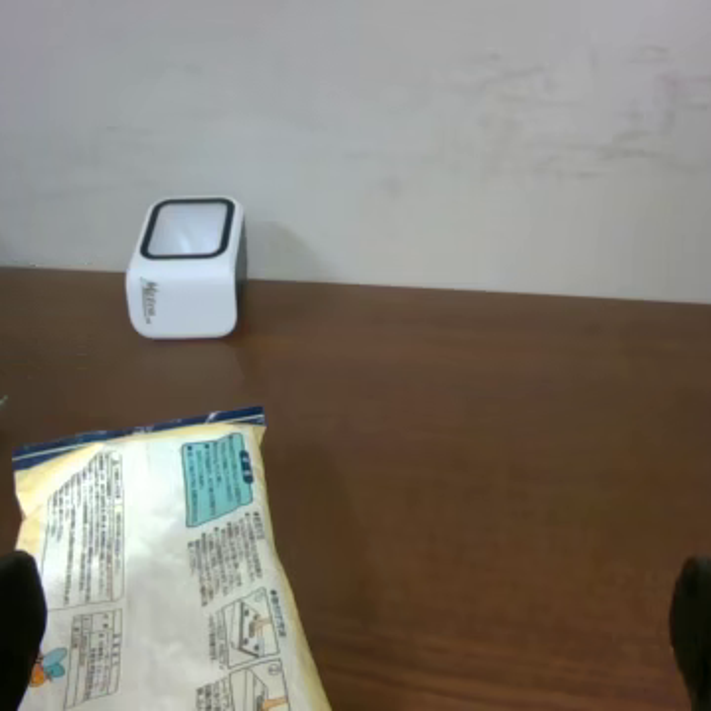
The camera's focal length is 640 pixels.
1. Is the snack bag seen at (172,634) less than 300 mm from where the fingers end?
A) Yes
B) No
A)
